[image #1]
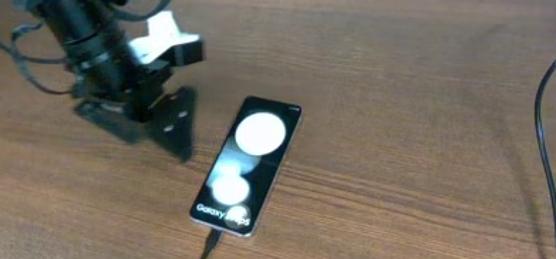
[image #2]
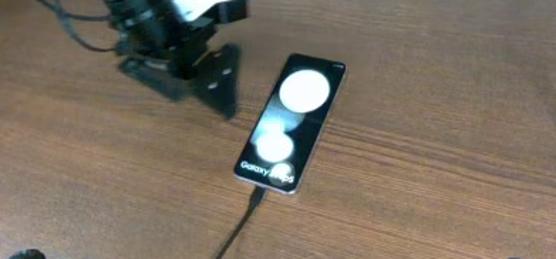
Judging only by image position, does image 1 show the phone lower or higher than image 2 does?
lower
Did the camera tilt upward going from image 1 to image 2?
no
